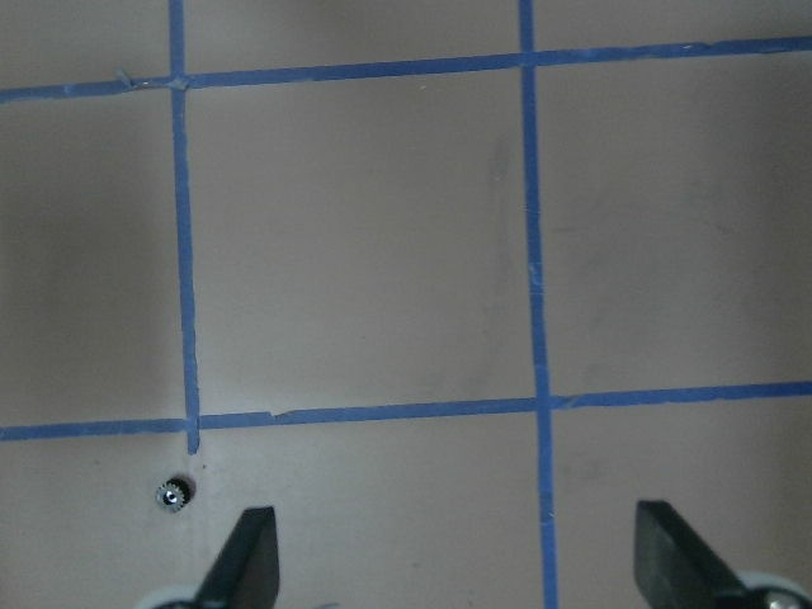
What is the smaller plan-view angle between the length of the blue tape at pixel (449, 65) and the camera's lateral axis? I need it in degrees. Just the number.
3

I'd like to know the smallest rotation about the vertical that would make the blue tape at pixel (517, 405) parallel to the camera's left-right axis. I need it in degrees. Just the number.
3

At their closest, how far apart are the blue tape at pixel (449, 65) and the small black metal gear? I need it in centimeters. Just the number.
27.4

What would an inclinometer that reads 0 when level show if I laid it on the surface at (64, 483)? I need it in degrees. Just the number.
0

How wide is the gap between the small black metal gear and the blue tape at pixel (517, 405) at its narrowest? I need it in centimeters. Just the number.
4.0

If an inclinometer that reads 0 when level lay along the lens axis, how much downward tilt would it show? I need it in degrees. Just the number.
88

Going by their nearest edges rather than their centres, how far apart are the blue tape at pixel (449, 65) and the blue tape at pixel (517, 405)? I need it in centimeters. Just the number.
22.7

